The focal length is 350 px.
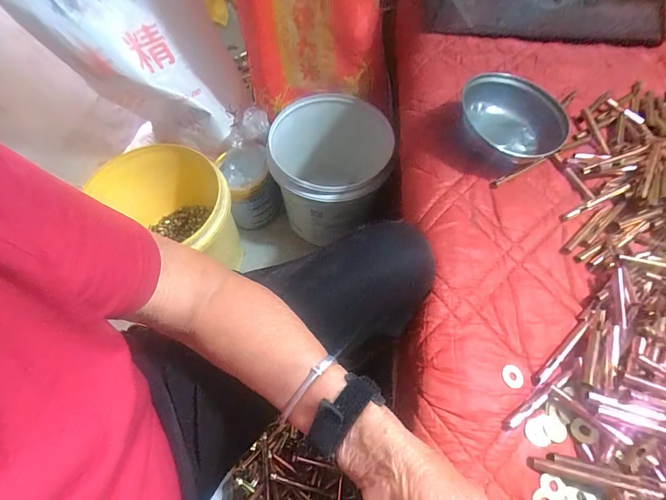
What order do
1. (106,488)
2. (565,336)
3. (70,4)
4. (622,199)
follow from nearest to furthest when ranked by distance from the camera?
(106,488) → (565,336) → (622,199) → (70,4)

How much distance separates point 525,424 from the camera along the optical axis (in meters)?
0.325

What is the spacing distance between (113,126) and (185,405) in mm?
1195

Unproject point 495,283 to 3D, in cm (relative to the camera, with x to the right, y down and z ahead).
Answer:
(18.3, 3.8, 39.2)

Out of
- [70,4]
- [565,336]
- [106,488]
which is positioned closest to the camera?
[106,488]

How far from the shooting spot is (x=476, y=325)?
1.202ft

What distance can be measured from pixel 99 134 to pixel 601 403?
4.809ft

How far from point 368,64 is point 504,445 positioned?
760 millimetres

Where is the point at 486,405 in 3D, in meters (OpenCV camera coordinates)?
(0.147, 0.148, 0.332)

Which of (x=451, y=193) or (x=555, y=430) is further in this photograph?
(x=451, y=193)

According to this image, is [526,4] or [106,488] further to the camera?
[526,4]

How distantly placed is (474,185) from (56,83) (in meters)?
1.412

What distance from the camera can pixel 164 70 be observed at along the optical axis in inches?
32.12

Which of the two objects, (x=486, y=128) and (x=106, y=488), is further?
(x=486, y=128)

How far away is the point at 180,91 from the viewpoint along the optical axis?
83.0cm

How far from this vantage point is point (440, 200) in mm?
438

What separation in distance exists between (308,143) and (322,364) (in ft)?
2.478

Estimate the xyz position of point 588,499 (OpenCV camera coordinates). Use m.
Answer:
(0.221, 0.217, 0.301)

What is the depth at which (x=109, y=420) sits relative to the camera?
23.3cm

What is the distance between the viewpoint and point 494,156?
17.05 inches

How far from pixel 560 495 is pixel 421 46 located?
25.01 inches

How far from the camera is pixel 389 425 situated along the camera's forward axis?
0.833 feet

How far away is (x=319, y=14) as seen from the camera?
26.63 inches
